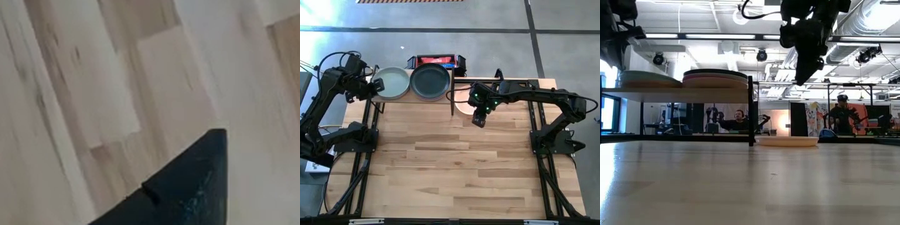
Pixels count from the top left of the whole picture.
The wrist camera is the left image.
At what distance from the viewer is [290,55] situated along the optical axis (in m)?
0.247

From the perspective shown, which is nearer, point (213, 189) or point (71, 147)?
point (213, 189)

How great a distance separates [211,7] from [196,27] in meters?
0.015

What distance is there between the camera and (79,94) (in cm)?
29.0

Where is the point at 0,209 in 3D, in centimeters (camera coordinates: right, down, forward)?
(-8.8, 5.9, 31.3)

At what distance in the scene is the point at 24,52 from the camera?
0.300m

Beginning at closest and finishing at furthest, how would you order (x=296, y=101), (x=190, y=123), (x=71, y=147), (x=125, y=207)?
(x=125, y=207) → (x=296, y=101) → (x=190, y=123) → (x=71, y=147)

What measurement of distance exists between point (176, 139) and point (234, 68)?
0.053 meters

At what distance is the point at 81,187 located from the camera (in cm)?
29.4

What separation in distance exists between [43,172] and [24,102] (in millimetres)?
44

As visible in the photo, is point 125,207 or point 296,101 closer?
point 125,207

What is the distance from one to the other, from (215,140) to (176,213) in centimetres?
3.2

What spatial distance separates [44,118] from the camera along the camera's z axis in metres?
0.299

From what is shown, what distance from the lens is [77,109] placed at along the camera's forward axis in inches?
11.47

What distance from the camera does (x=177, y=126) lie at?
0.891 feet

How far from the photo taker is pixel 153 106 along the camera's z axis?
0.903ft

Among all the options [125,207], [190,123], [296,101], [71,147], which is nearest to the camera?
[125,207]

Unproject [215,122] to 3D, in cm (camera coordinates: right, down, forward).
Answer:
(3.8, 0.6, 26.4)

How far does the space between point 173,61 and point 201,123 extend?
1.56 inches

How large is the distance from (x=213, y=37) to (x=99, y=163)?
10.1 centimetres

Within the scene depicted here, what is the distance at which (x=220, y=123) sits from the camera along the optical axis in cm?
26.3

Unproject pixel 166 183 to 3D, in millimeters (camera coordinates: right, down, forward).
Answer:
(3, 11, 78)
